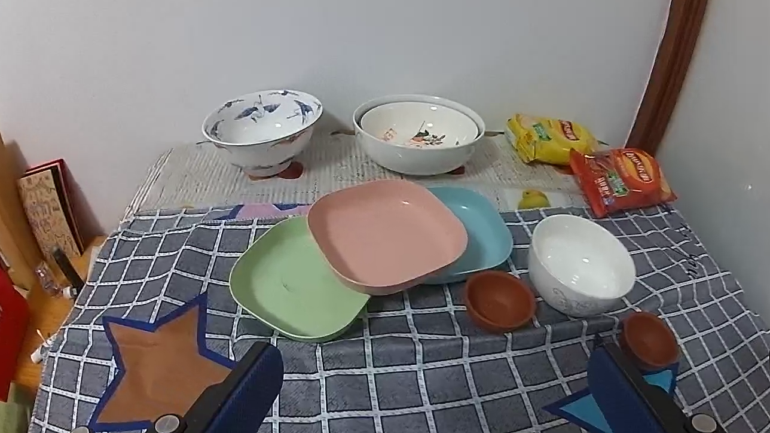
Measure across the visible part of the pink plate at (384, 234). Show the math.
Physical span ≈ 13.4 cm
Edges: (329, 264), (439, 199)
Span in the image = √((439 − 329)² + (264 − 199)²) = 128 px
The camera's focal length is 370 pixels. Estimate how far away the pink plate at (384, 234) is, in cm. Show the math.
Depth = focal length × physical span / span in the image = 370 × 13.4 / 128 = 38.7 cm
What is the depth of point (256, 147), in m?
0.41
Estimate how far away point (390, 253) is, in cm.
36.6
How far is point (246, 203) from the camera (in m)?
0.43
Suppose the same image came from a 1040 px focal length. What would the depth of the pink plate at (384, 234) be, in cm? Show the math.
Depth = focal length × physical span / span in the image = 1040 × 13.4 / 128 = 108.9 cm
